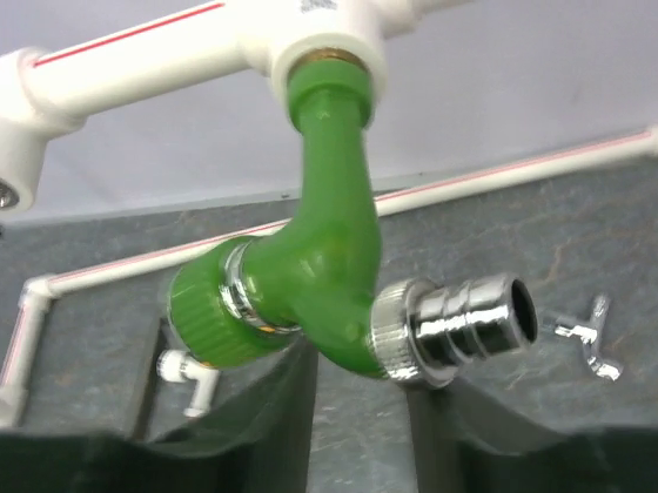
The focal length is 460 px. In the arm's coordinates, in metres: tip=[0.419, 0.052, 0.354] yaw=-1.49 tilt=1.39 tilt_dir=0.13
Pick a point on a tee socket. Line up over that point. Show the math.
Tee socket: pixel (328, 35)
Spot straight below the gripper: (361, 346)
Gap right in the picture ≈ 0.008 m (measured parallel to the ground, though from here the point appears left of the landing spot)
Gap up in the picture ≈ 0.073 m
Picture right, in the arm's axes = (cos(yaw), sin(yaw)) = (cos(-1.49), sin(-1.49)) = (0.081, -0.997)
Picture up, in the arm's axes = (-sin(yaw), cos(yaw)) = (0.997, 0.081)
Move = gap right × picture right + gap up × picture up = 0.008 × (0.081, -0.997) + 0.073 × (0.997, 0.081) = (0.073, -0.002) m
Goal = tip + move = (0.419, 0.052) + (0.073, -0.002) = (0.492, 0.050) m
Distance to move = √(0.073² + (-0.002)²) = 0.073 m
Lined up before moving (within 0.02 m)? 0.073 ≥ 0.02, so no
